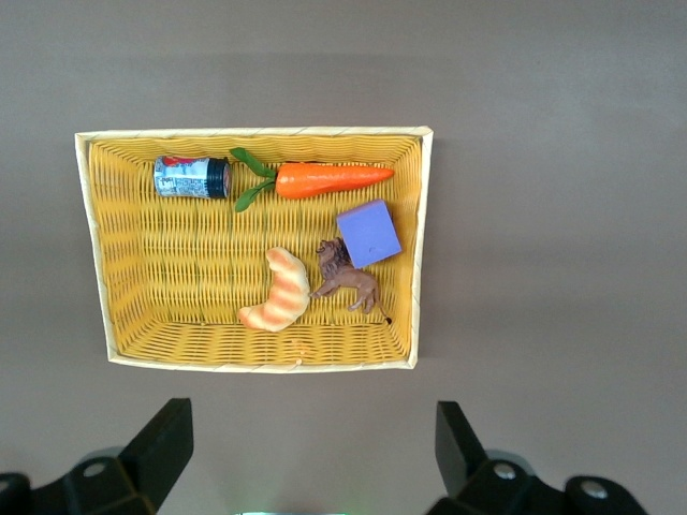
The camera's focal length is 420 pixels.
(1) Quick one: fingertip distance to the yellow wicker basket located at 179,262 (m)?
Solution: 0.435
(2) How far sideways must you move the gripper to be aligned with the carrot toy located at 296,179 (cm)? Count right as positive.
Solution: -4.4
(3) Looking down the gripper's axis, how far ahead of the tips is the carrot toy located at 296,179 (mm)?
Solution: 339
